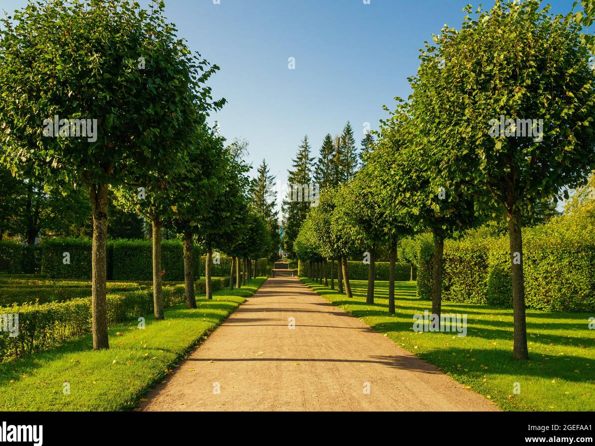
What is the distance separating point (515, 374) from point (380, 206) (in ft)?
37.0

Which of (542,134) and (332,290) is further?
(332,290)

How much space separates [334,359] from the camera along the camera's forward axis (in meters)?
9.90

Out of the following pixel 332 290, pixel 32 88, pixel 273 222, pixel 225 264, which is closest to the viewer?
pixel 32 88

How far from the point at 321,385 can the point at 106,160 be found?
657cm

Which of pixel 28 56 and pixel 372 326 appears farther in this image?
pixel 372 326

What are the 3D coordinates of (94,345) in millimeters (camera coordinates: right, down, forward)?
(-4850, 2926, 9683)

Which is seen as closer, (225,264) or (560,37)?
(560,37)

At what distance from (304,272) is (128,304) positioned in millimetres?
58764

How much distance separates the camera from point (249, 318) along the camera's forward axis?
1757 cm

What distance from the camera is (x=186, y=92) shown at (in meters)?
9.29

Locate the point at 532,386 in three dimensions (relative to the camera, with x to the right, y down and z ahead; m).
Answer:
(4.38, 3.06, 7.68)

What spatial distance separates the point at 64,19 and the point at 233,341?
915 centimetres

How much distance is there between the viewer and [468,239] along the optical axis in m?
29.3

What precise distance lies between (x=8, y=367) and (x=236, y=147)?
39015mm

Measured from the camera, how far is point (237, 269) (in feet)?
123

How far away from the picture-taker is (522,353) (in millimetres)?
10002

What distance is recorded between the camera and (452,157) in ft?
30.5

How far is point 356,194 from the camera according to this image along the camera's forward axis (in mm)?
20757

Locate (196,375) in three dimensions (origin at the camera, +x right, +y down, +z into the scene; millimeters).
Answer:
(-2058, 3108, 8269)

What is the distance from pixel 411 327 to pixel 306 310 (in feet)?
22.4

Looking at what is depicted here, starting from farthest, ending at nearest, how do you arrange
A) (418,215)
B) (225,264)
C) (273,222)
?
(273,222) > (225,264) > (418,215)

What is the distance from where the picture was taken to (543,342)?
13.1 metres
